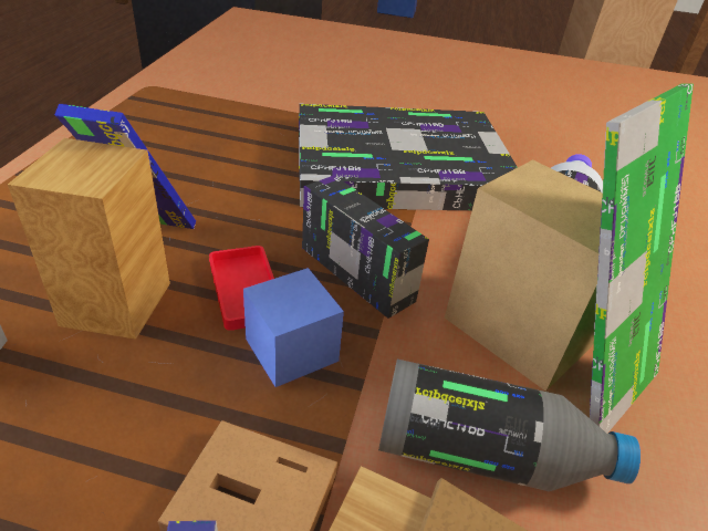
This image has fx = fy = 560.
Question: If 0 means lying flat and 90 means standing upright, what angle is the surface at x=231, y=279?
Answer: 0°.

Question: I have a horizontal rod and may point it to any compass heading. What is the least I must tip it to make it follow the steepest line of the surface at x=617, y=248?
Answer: 71°.

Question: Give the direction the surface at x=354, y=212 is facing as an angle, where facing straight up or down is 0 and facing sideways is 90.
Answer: 1°.

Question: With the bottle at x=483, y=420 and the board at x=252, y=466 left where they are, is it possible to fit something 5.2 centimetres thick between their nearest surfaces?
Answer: Nope.

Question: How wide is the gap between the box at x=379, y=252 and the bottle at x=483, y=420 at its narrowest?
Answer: 8.1 centimetres.

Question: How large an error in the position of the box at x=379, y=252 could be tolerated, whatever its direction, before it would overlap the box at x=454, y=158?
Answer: 5.1 centimetres.

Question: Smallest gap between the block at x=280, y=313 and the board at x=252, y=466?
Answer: 4.9 centimetres.

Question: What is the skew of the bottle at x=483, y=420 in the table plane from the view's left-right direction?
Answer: 12°.

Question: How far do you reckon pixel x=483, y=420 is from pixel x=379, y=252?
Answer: 16.5 centimetres.

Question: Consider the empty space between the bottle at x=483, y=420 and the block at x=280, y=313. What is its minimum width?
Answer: 5.0 centimetres.

